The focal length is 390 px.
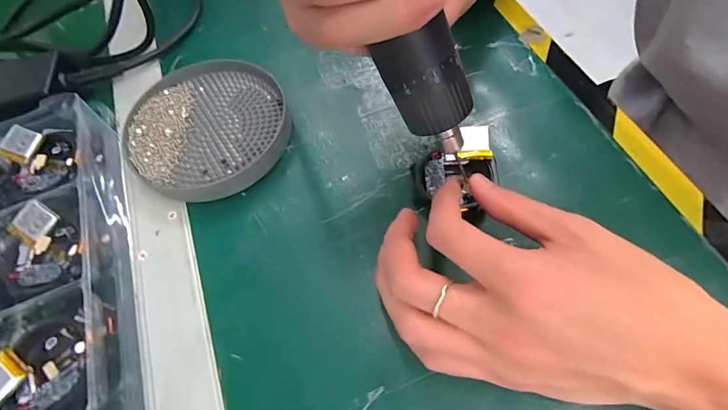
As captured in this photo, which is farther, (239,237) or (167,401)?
(239,237)

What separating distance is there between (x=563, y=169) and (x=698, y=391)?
0.446 ft

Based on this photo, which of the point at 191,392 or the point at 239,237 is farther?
the point at 239,237

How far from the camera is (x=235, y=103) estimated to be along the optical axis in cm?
29.4

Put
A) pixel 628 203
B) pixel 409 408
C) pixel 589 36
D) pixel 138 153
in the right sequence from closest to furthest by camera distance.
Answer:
1. pixel 409 408
2. pixel 628 203
3. pixel 138 153
4. pixel 589 36

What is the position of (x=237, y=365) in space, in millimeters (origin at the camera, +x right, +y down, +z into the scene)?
(-69, 87, 214)

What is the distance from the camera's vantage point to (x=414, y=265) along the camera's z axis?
185 millimetres

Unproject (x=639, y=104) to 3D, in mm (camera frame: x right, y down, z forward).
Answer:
(283, -103, 393)

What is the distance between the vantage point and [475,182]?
211 millimetres

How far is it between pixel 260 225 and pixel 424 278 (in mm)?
121

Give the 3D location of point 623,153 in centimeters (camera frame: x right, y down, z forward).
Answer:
(16.7, -3.3, 24.7)

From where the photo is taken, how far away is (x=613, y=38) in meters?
1.272

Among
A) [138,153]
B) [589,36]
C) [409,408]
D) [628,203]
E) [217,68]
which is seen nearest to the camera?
[409,408]

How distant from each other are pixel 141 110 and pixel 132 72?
6.8cm

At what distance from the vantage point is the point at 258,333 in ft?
0.720

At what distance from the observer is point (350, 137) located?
0.918 feet

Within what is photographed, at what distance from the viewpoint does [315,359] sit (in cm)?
21.1

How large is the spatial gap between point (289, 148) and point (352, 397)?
16.8 cm

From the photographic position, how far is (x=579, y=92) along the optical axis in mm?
276

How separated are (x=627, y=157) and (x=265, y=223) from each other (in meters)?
0.236

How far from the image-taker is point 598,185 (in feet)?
0.780

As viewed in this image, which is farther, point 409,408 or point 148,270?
point 148,270

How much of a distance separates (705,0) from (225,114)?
1.097ft
